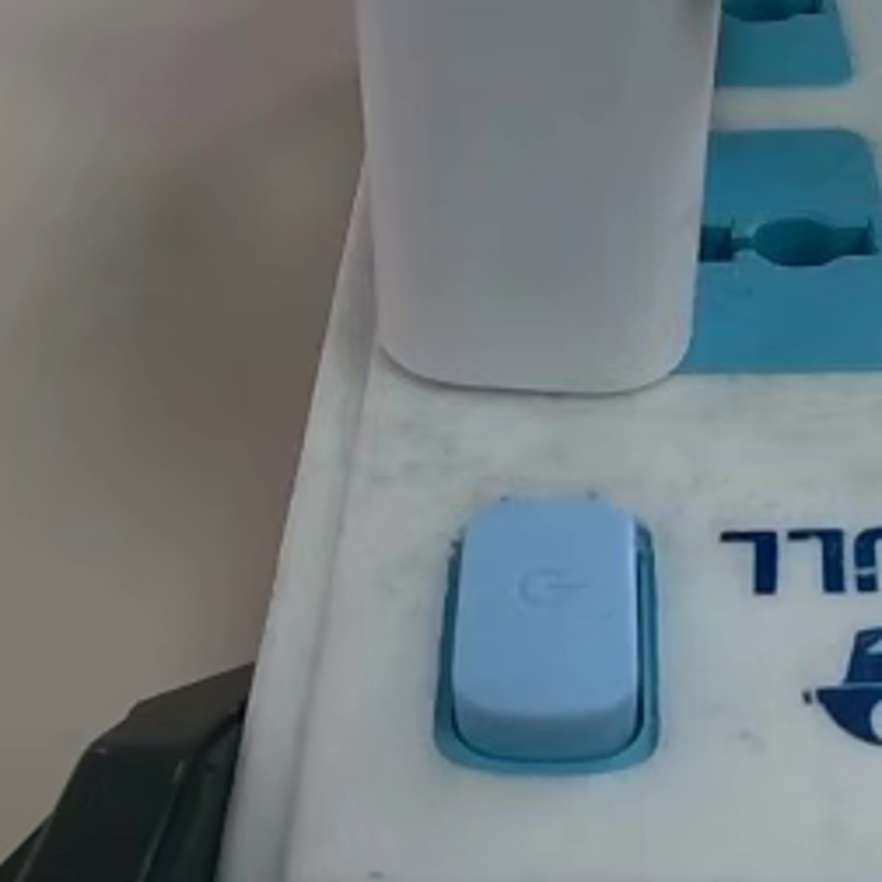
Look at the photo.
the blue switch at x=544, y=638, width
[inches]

0.4 inches.

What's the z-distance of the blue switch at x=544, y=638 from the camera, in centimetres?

8.0 centimetres.

